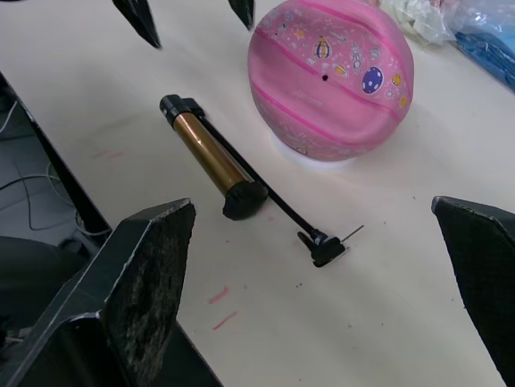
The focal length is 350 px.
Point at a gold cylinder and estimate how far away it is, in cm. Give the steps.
Location: (219, 166)
Edge pixels: (196, 158), (217, 143)
Size in the image = √((217 − 196)² + (158 − 143)²) = 26 px
True size ≈ 2.7 cm
Depth = focal length × true size / size in the image = 350 × 2.7 / 26 = 36.3 cm
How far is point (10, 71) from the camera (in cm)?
44.5
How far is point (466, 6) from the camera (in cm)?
59.7
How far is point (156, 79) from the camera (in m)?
0.468
